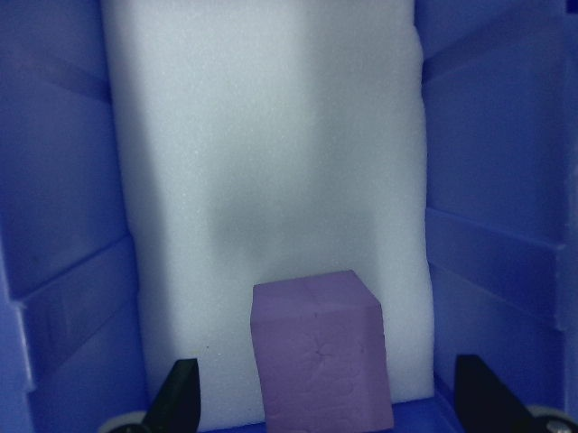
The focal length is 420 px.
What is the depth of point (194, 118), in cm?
22.5
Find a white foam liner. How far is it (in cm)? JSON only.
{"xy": [263, 162], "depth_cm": 23.1}
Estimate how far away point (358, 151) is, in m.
0.234
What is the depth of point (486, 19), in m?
0.171
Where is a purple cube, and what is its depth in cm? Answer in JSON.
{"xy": [320, 348], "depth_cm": 18.4}
